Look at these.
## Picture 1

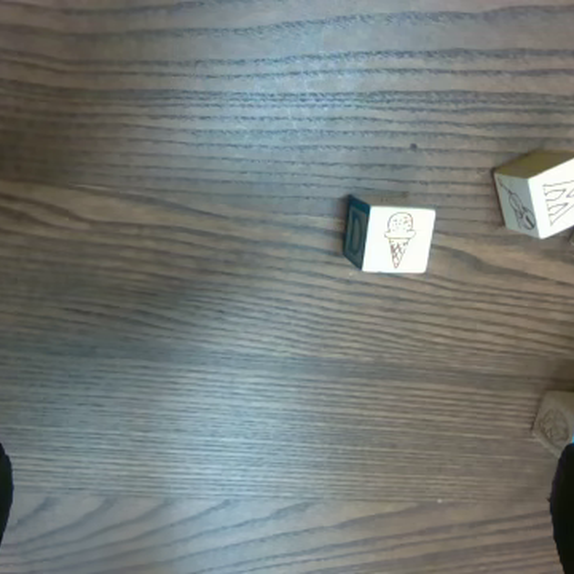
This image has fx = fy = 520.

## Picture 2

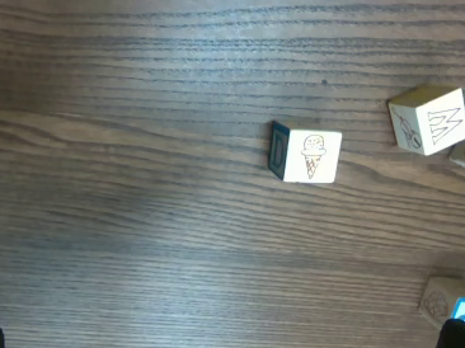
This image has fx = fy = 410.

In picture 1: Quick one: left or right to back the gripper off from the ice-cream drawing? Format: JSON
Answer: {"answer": "left"}
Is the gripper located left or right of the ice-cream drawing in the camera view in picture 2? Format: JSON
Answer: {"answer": "left"}
